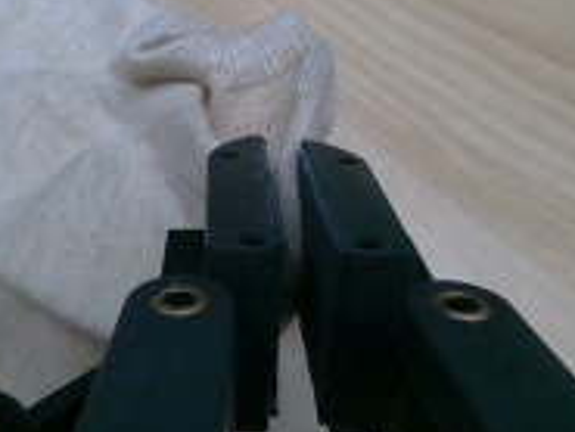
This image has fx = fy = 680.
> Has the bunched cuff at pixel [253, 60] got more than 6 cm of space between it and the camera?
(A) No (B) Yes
(B) Yes
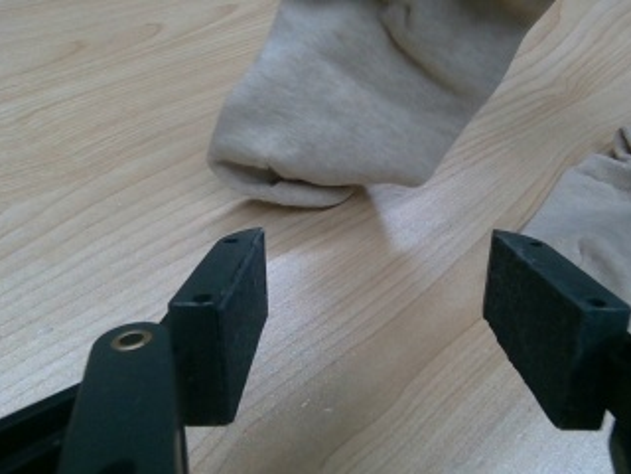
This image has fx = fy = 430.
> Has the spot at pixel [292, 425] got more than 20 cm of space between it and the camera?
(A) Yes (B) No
(B) No
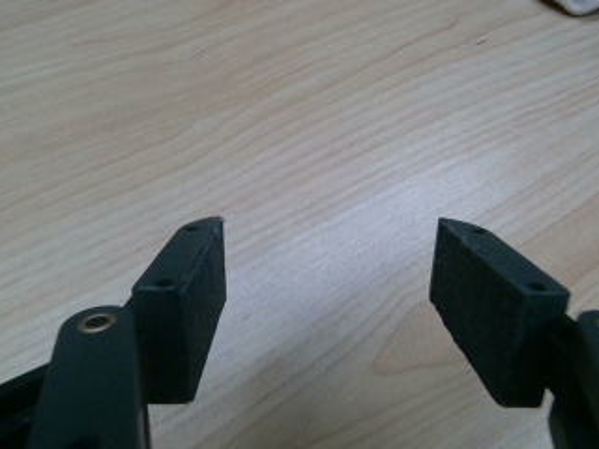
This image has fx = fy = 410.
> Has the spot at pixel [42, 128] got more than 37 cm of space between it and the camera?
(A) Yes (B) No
(B) No
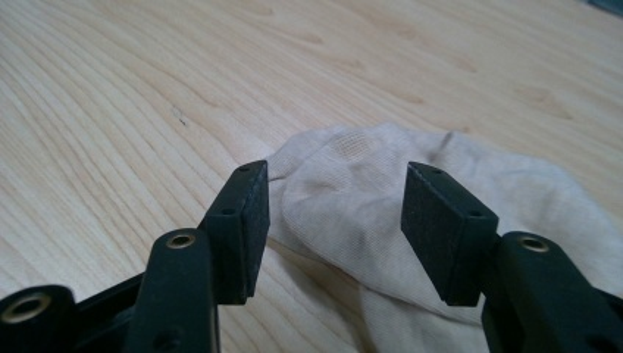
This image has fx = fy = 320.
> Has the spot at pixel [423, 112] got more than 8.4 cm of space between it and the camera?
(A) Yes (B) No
(A) Yes
